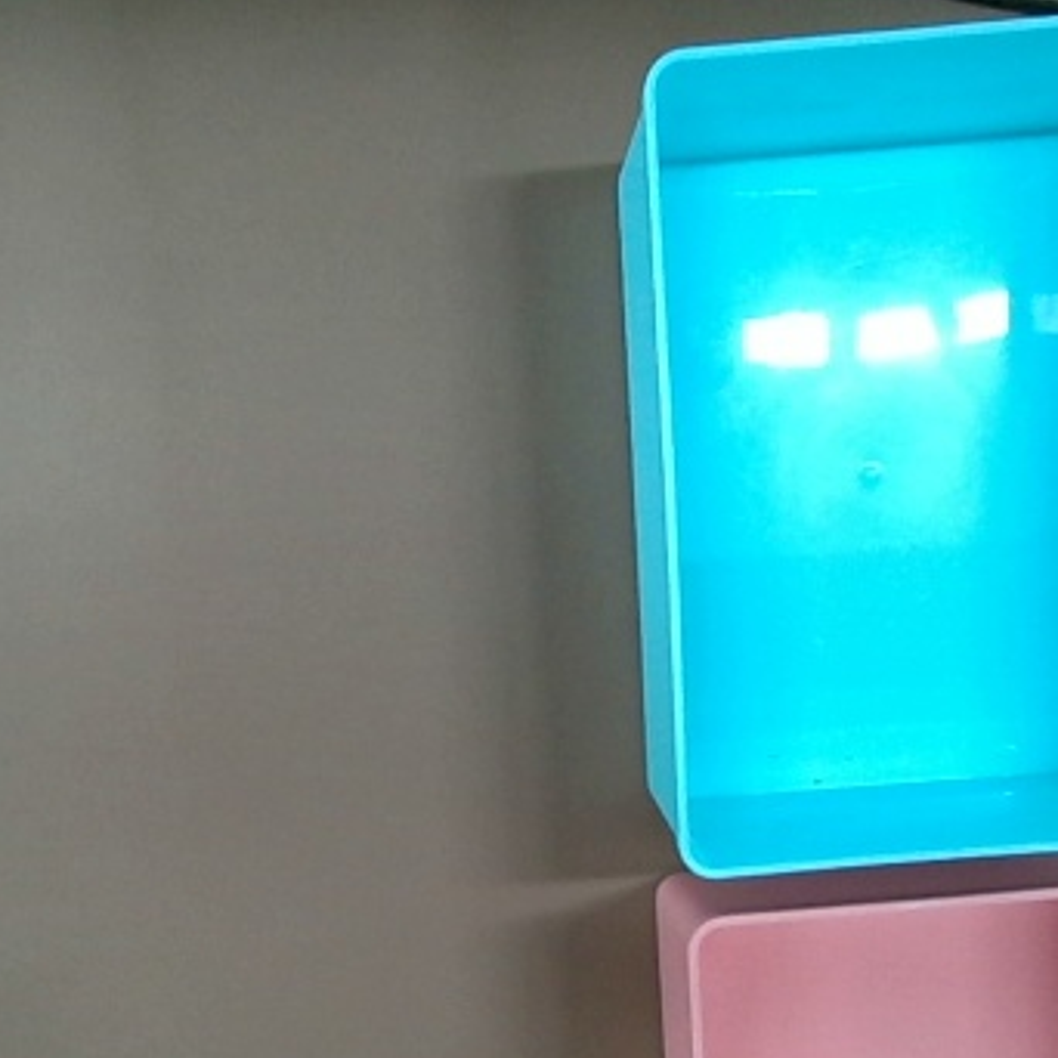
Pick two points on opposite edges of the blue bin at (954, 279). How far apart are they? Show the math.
Actual span: about 32.2 cm
Edge pixels: (951, 30), (992, 852)
Span in pixels = sqrt((992 - 951)^2 + (852 - 30)^2) = 823 px
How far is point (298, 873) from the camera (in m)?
0.589
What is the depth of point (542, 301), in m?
0.555
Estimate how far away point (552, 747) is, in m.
0.579
